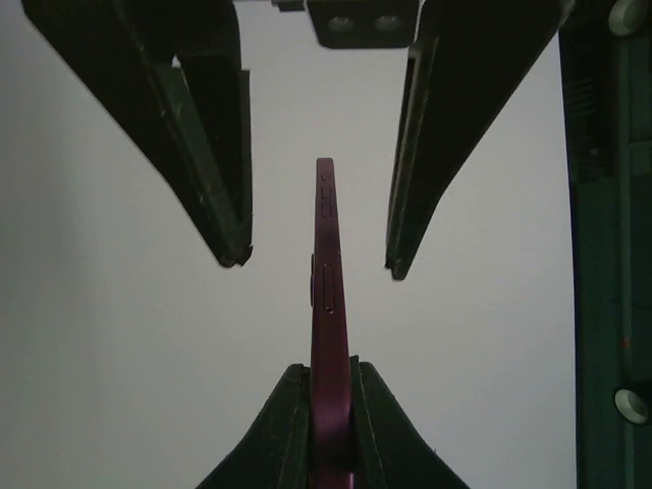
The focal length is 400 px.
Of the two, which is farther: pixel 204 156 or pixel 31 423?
pixel 31 423

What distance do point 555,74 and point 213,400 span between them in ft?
2.159

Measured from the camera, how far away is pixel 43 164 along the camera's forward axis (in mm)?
429

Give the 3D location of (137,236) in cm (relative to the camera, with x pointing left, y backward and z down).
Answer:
(22.2, -46.2, -1.1)

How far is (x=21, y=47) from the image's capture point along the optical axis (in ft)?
1.358

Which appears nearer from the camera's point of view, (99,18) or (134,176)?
(99,18)

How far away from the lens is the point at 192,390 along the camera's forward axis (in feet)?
1.630

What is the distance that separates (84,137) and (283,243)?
0.254 m

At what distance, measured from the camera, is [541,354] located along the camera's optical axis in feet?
2.066

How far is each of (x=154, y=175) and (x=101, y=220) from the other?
7.8 cm

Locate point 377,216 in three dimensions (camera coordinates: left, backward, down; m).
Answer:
(-0.066, -0.529, -0.039)

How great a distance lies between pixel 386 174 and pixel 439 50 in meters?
0.465

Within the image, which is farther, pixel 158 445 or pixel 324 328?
pixel 158 445

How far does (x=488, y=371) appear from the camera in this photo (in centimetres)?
60.7

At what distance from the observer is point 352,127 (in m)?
0.509

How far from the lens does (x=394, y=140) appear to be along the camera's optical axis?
52.5cm

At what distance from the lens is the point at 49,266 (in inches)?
17.37
